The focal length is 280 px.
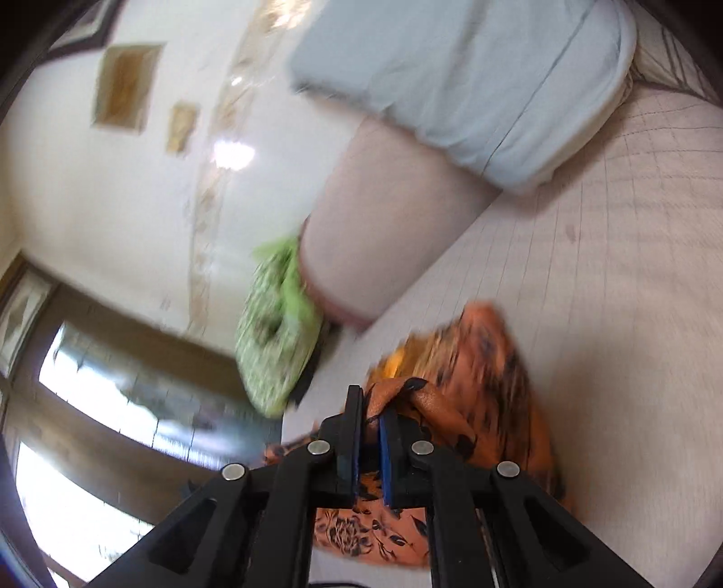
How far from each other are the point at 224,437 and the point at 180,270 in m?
0.797

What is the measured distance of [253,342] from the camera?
603mm

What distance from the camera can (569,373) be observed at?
197mm

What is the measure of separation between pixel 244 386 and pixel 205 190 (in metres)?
0.967

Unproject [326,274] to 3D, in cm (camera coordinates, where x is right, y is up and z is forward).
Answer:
(-8.0, 9.0, 57.0)

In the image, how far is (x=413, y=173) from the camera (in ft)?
1.221

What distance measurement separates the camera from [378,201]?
430 mm

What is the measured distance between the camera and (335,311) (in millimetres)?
616

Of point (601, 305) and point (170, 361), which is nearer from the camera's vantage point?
point (601, 305)

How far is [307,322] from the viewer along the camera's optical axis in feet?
1.998

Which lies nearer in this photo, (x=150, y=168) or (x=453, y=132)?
(x=453, y=132)

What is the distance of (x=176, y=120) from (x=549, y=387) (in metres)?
0.994

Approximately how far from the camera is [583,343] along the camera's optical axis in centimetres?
19.5

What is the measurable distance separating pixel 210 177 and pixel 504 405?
90.0cm

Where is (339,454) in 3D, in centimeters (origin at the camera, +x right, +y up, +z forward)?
(-0.8, -4.2, 7.7)

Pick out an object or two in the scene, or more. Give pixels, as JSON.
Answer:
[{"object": "pale blue pillow", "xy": [475, 76]}]

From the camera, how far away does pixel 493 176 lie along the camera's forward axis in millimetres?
237

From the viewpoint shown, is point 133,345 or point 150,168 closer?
point 150,168
